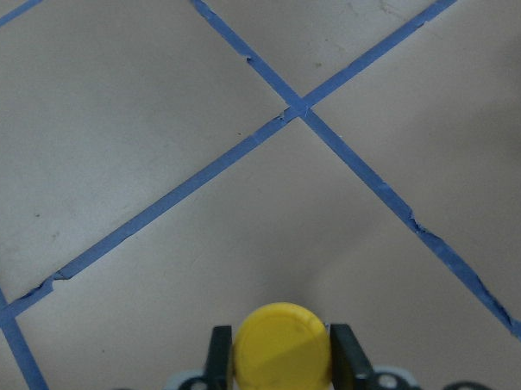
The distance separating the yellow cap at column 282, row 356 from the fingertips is 0.01 metres.
